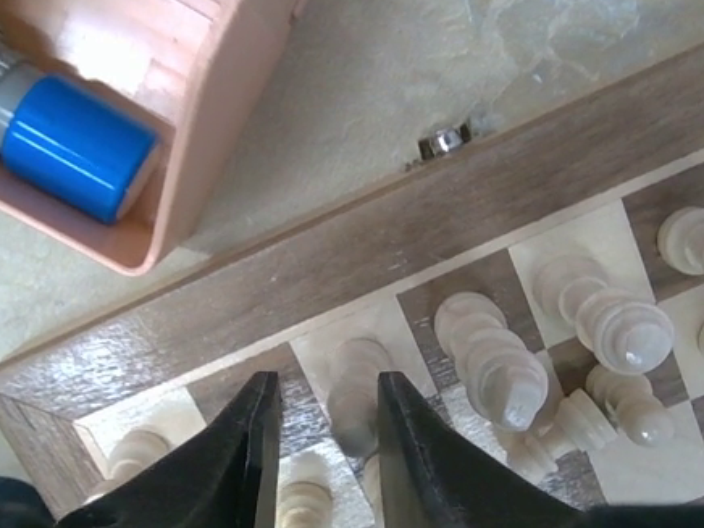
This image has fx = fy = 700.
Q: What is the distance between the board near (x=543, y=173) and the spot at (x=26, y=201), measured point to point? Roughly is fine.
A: Approx. 5 in
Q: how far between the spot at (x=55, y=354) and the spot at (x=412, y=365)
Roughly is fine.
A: Approx. 4 in
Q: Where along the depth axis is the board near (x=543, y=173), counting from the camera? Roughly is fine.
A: Approx. 7 in
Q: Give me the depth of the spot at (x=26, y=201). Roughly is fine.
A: Approx. 6 in
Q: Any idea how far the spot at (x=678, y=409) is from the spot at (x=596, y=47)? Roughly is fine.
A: Approx. 4 in
